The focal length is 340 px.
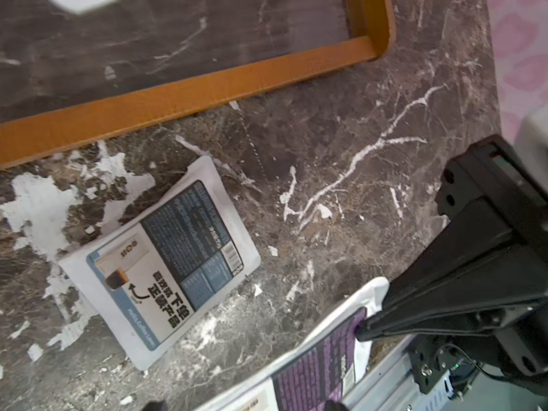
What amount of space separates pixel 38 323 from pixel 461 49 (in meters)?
0.562

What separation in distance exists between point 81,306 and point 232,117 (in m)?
0.171

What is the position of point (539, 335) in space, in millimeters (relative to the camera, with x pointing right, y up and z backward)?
(119, -55, -158)

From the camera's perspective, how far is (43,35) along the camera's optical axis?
7.71 inches

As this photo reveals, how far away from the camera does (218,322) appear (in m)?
0.262

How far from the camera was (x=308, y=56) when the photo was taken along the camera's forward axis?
11.56 inches

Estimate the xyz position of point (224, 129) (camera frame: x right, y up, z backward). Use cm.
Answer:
(-4.1, 5.6, -26.9)

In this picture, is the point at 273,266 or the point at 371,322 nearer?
the point at 371,322

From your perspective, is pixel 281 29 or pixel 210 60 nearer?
pixel 210 60

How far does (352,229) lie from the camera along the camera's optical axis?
360 millimetres

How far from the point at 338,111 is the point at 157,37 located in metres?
0.183

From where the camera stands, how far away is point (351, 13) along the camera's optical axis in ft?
1.137

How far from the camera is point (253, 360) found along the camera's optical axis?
0.926ft

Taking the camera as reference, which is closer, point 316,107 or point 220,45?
point 220,45

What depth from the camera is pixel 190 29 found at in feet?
0.827

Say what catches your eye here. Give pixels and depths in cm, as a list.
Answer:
- grey-blue pouch (172, 264): 23.6 cm

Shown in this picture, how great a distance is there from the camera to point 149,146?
0.765 feet

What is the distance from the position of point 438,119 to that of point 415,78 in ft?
0.220
